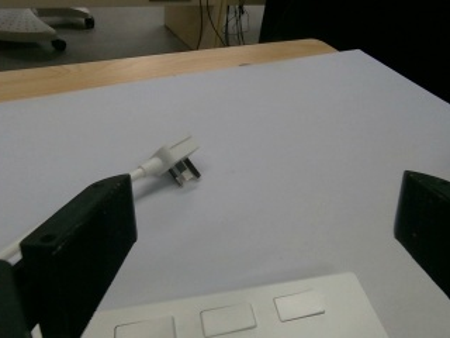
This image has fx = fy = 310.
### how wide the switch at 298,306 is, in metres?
Something like 0.014 m.

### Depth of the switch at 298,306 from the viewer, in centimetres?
Around 18.0 cm.

